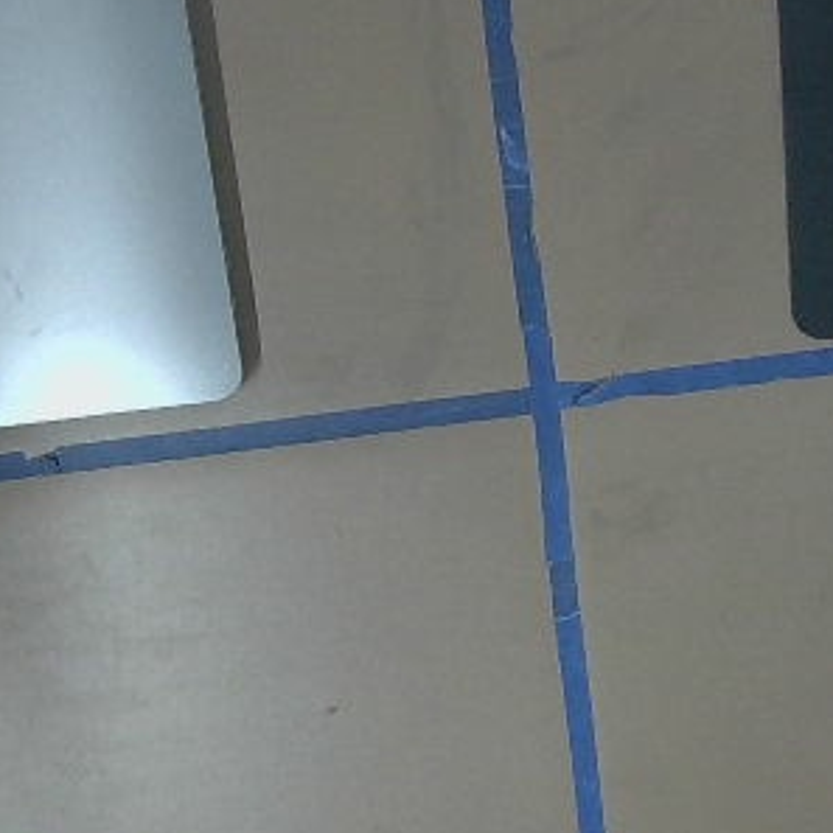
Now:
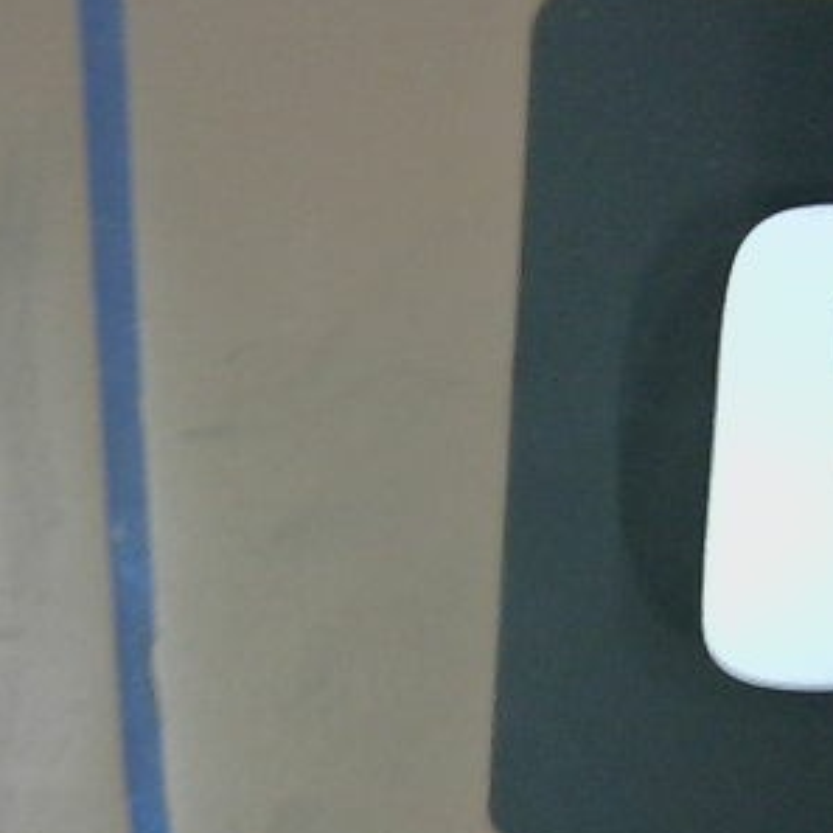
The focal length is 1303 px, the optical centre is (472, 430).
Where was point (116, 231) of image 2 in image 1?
out of view
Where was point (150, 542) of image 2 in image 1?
[525, 137]
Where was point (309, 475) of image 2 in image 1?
[630, 74]
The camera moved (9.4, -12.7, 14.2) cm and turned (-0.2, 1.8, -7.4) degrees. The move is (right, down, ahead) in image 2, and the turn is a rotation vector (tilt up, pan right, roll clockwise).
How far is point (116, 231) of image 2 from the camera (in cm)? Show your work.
Same point in image 1: out of view, so can't triangulate
Depth by eye ≈ 29.3 cm
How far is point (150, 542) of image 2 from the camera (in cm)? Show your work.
Same point in image 1: (525, 137)
Lens distortion: small
With the camera's turn undone = (525, 137) rotated by (0.2, -1.8, 7.4) degrees = (522, 139)
Shift in y = 139 - 542 = -403 px
Pixels from centre = 139 - 430 = -291 px
Depth = (focal length · move down - pixels from centre · move ahead) / shift = (1303 · (-12.7) - (-291) · 14.2) / (-403) = (-16548.1 - (-4132.2)) / (-403) = -12415.9 / (-403) = 30.8 cm
